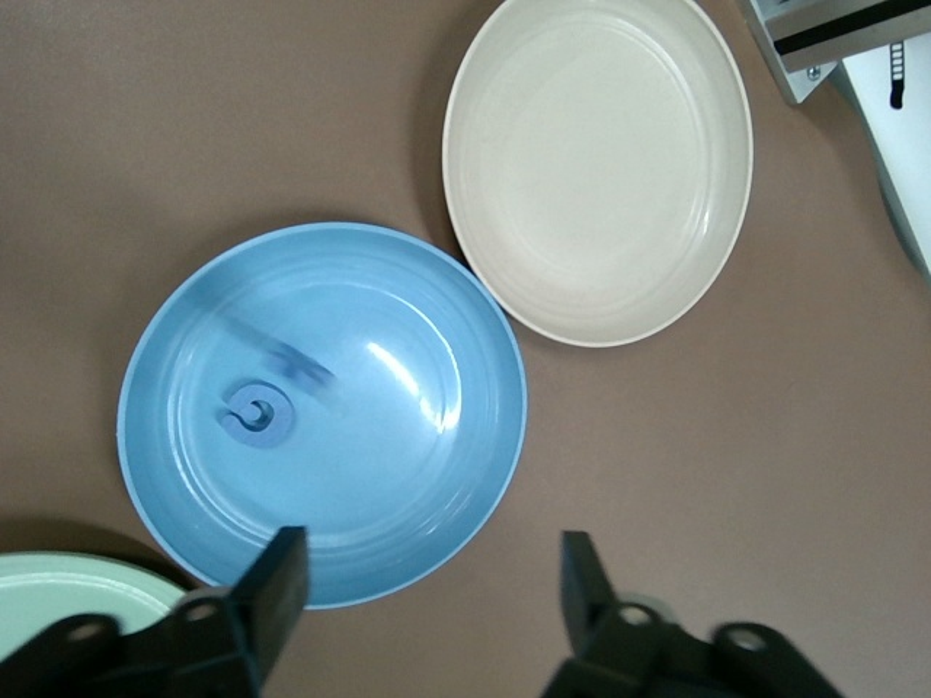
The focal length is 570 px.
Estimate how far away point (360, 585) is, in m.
0.301
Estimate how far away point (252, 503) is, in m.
0.286
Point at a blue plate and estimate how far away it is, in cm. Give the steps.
Location: (328, 384)
Opposite edges: (129, 365), (517, 459)
Apparent size = √((517 − 129)² + (459 − 365)²) = 399 px
True size ≈ 19.5 cm
Distance = focal length × true size / apparent size = 570 × 19.5 / 399 = 27.9 cm
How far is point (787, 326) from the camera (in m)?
0.413
